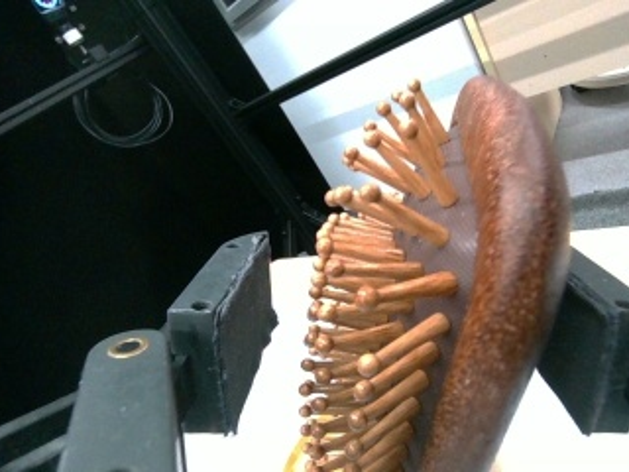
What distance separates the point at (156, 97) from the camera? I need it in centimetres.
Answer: ~138.4 cm
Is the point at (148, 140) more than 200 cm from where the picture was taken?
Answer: No
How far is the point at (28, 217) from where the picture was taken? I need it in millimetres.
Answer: ~1159 mm
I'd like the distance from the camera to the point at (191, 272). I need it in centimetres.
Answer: ~142.9 cm
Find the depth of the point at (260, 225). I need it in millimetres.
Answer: ~1576 mm
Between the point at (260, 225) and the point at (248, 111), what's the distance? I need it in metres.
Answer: ~0.417 m
